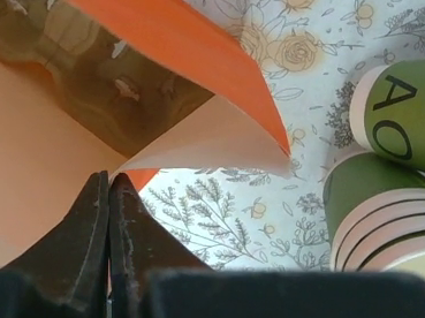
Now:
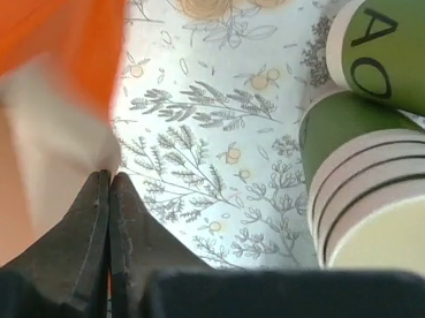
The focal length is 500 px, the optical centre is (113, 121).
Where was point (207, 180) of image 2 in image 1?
[233, 233]
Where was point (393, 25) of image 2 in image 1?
[412, 91]
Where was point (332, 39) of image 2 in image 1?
[355, 103]
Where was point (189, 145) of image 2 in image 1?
[216, 198]
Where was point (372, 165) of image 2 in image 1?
[393, 219]
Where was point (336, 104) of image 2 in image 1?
[360, 164]
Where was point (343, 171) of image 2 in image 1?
[366, 224]
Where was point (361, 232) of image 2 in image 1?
hidden
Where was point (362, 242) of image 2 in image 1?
hidden
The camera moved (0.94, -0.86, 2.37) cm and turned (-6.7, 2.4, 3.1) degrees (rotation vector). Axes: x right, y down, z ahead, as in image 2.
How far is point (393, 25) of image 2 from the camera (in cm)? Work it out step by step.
In image 1: (412, 91)
Lens distortion: small
Without the rotation = (412, 91) rotated by (6.7, -2.4, -3.1) degrees = (385, 18)
Disparity in x = 385 - 393 = -8 px, too small to triangulate
Depth ≈ 26.5 cm
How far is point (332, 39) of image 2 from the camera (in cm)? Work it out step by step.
In image 1: (355, 103)
Lens distortion: small
Without the rotation = (355, 103) rotated by (6.7, -2.4, -3.1) degrees = (330, 32)
Disparity in y = 32 - 39 = -7 px, too small to triangulate
Depth ≈ 30.7 cm
